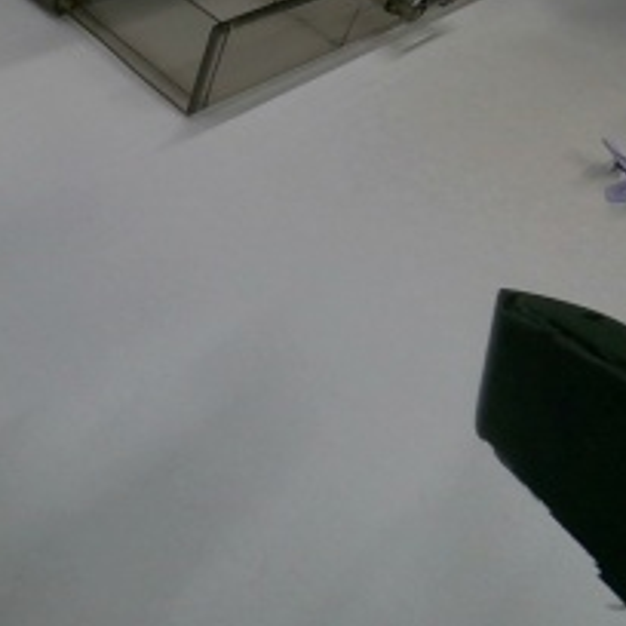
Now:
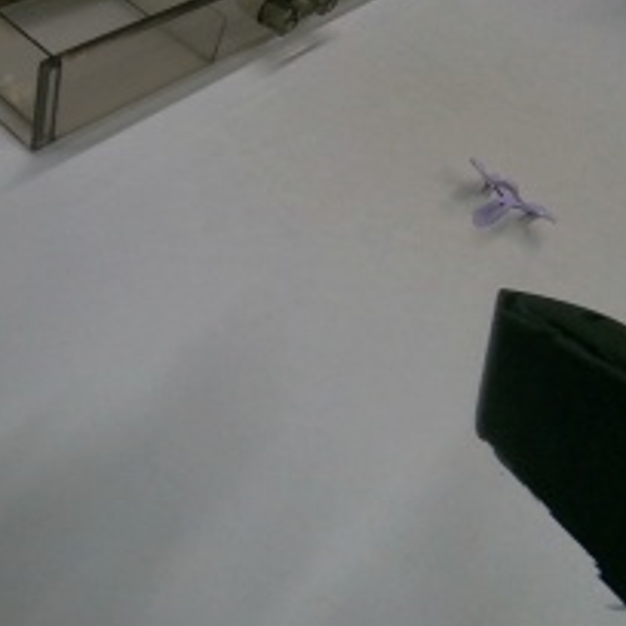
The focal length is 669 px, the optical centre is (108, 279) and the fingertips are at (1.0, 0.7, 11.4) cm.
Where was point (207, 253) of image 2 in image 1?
[357, 212]
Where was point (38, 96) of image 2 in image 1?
[204, 60]
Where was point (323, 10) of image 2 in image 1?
[446, 1]
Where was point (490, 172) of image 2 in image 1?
[623, 150]
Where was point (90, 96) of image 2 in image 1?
[240, 67]
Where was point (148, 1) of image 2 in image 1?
out of view
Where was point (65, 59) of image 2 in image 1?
[233, 26]
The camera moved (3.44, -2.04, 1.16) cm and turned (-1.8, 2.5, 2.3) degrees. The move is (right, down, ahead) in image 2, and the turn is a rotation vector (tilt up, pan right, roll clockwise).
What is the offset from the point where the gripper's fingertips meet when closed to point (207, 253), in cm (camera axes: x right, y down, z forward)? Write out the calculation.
Same point in image 1: (357, 212)
Lens distortion: small
Without the rotation = (357, 212) rotated by (1.8, -2.5, -2.3) degrees = (322, 183)
Disparity in x = 322 - 207 = 115 px
Pixels from centre = 322 - 108 = 214 px
Depth = (focal length * move right - pixels from centre * move ahead) / disparity = (669 * 3.44 - 214 * 1.16) / 115 = (2301.36 - 248.24) / 115 = 2053.12 / 115 = 17.9 cm
Right of the camera = (x - centre x) * depth / focal length = (207 - 108) * 17.9 / 669 = 2.6 cm
Down from the camera = (y - centre y) * depth / focal length = (253 - 279) * 17.9 / 669 = -0.7 cm
Offset = (right, down, depth) - fingertips = (2.6, -0.7, 17.9) - (1.0, 0.7, 11.4) = (1.6, -1.4, 6.5) cm
Between the fingers? no
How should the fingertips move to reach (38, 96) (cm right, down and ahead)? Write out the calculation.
Same point in image 1: (204, 60)
Lens distortion: small
Without the rotation = (204, 60) rotated by (1.8, -2.5, -2.3) degrees = (166, 35)
Disparity in x = 166 - 38 = 128 px
Pixels from centre = 166 - 108 = 58 px
Depth = (focal length * move right - pixels from centre * move ahead) / disparity = (669 * 3.44 - 58 * 1.16) / 128 = (2301.36 - 67.28) / 128 = 2234.08 / 128 = 17.5 cm
Right of the camera = (x - centre x) * depth / focal length = (38 - 108) * 17.5 / 669 = -1.8 cm
Down from the camera = (y - centre y) * depth / focal length = (96 - 279) * 17.5 / 669 = -4.8 cm
Offset = (right, down, depth) - fingertips = (-1.8, -4.8, 17.5) - (1.0, 0.7, 11.4) = (-2.8, -5.5, 6.1) cm
Between the fingers? no
